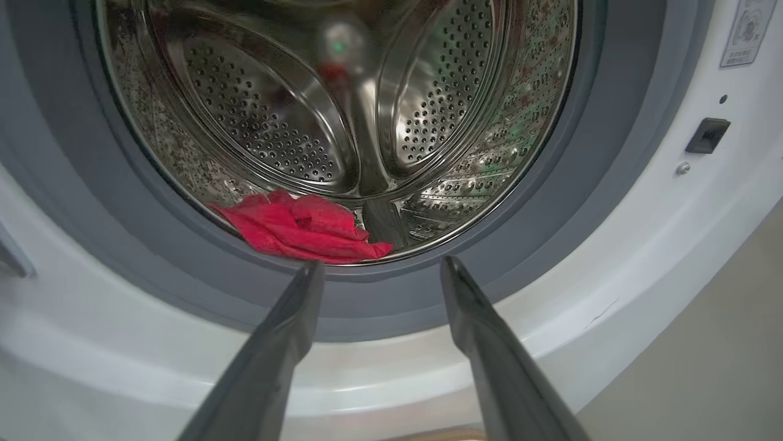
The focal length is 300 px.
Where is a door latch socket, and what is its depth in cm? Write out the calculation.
Pixel: (706, 136)
Edges: (698, 152), (718, 119)
Apparent size = sqrt((718 - 698)^2 + (152 - 119)^2) = 39 px
Actual size: about 2.1 cm
Distance = focal length * actual size / apparent size = 300 * 2.1 / 39 = 16.2 cm
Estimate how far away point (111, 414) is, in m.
0.18
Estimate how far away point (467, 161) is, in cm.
48.4
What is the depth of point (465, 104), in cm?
47.6
